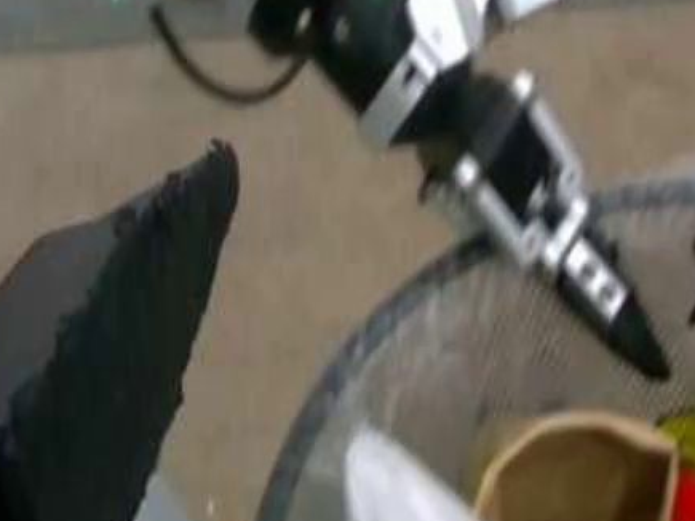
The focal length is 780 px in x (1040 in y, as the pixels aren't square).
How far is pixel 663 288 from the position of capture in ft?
1.02

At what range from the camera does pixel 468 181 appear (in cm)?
29.8

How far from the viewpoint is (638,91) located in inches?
40.28

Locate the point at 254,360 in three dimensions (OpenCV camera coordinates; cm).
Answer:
(-8.5, 7.1, 79.8)

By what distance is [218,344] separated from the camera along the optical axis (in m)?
0.81

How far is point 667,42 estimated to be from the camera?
3.563 feet

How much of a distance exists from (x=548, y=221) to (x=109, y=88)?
2.775ft

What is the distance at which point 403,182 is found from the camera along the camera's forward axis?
0.93 metres

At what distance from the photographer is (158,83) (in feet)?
3.45

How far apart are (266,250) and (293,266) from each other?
0.04 metres

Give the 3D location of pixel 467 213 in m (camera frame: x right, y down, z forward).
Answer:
(0.048, -0.014, 0.309)

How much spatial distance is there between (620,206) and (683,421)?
0.08 m

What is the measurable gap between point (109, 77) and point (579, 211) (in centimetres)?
86.8

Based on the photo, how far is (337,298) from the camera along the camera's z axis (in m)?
0.84

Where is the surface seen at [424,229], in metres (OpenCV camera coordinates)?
(0.088, -0.027, 0.883)

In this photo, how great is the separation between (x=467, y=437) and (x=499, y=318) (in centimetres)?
3.8

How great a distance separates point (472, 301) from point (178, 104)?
2.541ft

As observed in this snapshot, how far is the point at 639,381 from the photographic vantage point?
320 millimetres
